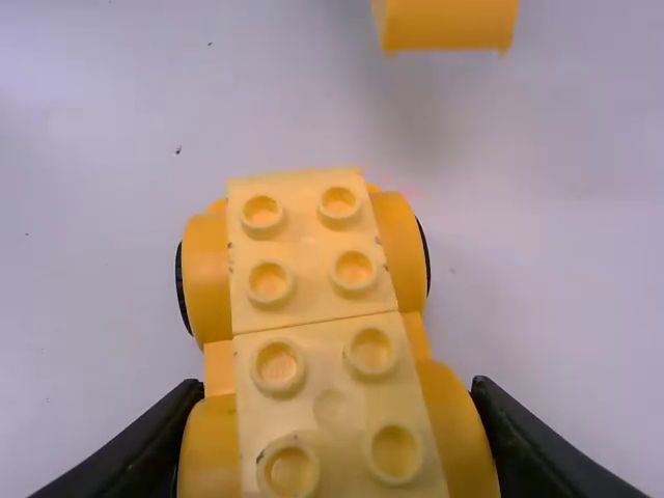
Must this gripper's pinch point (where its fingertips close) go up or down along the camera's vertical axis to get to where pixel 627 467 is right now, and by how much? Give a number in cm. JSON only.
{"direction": "down", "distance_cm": 1.8}

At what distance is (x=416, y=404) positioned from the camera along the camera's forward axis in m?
0.07

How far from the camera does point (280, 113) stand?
165 mm

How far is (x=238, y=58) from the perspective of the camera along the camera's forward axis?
18.4 centimetres

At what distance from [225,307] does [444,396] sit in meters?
0.05

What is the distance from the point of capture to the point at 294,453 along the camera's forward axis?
0.07 m

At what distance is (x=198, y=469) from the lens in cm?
6.7

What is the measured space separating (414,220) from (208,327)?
0.06 metres

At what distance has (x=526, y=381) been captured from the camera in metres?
0.11

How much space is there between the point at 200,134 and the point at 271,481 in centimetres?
13.3

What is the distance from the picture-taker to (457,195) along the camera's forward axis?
0.14 meters

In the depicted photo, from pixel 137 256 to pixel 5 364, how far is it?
0.05m

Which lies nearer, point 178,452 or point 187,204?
point 178,452

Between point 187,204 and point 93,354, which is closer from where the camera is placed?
point 93,354

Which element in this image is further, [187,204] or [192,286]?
[187,204]

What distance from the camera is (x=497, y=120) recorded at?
162 mm

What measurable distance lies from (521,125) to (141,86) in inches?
6.29

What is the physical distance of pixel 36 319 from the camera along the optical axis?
0.12 meters

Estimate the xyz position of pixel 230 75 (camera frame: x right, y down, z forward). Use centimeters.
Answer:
(-4.5, -7.9, 17.8)

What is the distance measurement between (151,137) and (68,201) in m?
0.04

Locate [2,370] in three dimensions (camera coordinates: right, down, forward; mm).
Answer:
(-93, 33, 113)

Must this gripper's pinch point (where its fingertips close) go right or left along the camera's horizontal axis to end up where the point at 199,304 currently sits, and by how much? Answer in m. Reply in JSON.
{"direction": "left", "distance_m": 0.031}

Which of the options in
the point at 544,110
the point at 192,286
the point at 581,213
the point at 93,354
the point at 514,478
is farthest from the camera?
the point at 544,110

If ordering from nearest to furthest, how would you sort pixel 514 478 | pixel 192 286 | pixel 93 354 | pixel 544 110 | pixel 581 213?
pixel 514 478 < pixel 192 286 < pixel 93 354 < pixel 581 213 < pixel 544 110

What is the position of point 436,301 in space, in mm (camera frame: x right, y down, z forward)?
(31, 14, 123)

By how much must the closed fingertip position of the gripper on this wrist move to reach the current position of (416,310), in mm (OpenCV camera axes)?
(19, -21, 3)

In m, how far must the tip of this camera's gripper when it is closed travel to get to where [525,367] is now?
0.06
